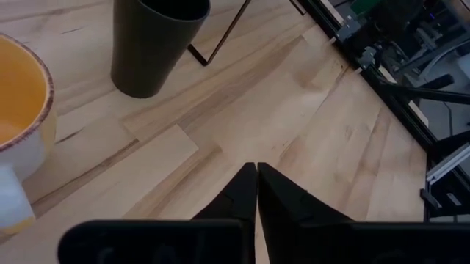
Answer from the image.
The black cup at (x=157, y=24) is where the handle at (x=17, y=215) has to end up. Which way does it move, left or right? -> right
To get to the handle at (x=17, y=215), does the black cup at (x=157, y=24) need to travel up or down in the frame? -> down
